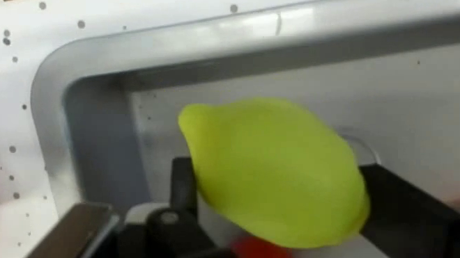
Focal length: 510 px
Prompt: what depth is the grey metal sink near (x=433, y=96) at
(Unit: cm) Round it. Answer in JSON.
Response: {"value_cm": 25}

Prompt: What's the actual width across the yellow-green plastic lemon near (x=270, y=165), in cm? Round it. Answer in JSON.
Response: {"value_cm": 5}

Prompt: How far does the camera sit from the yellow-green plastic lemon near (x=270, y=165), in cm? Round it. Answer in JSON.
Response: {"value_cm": 14}

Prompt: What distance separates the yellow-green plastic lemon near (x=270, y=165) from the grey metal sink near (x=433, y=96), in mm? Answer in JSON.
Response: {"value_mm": 143}

